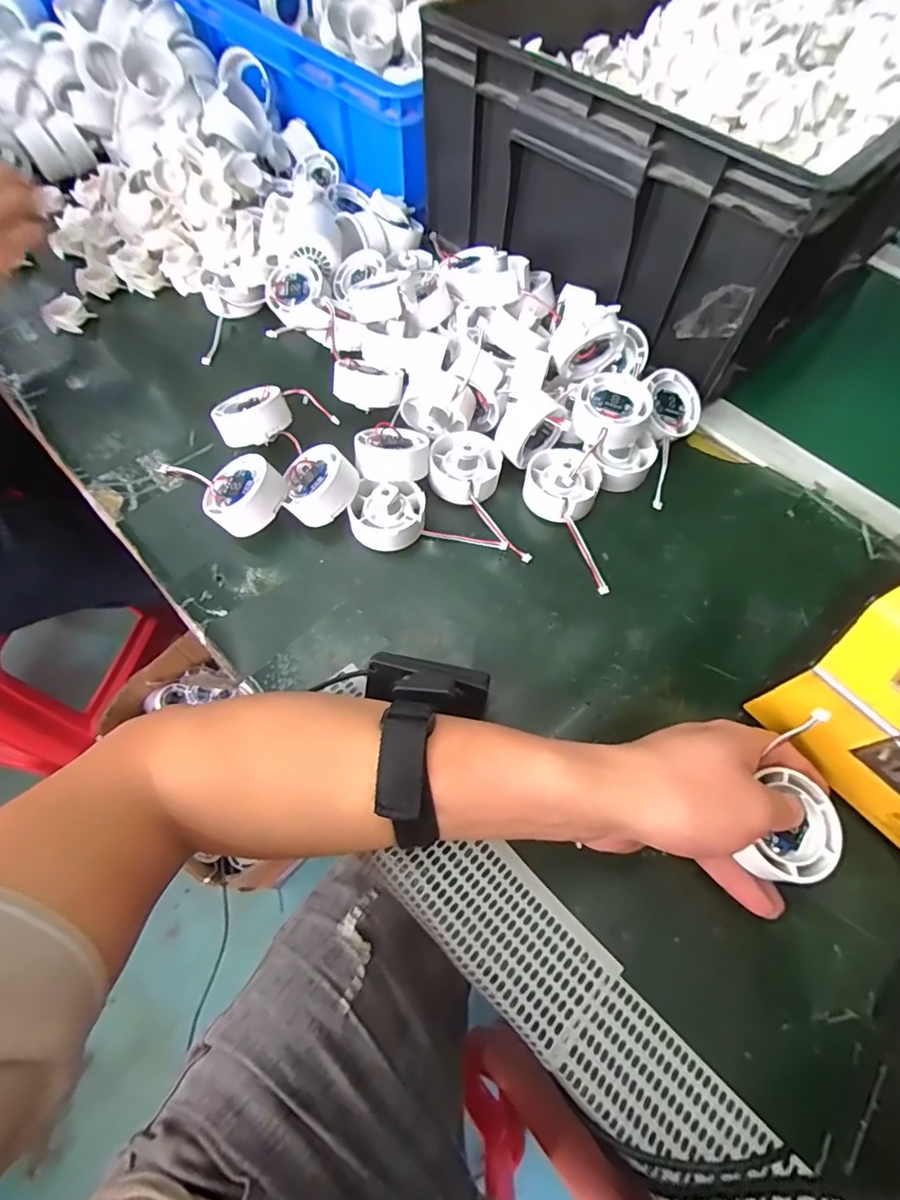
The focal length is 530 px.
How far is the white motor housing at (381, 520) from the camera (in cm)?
38.1
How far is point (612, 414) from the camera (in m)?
0.392
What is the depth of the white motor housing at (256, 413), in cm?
41.2
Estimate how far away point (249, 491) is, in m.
0.363
